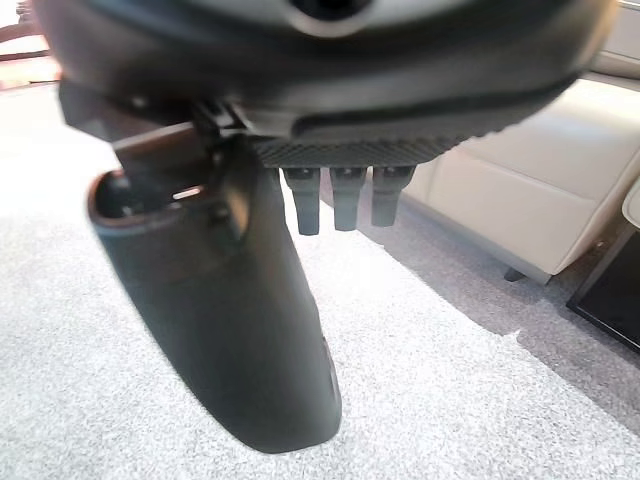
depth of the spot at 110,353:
51 centimeters
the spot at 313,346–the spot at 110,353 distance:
58 centimeters
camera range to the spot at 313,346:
8 centimeters
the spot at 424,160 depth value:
7 centimeters
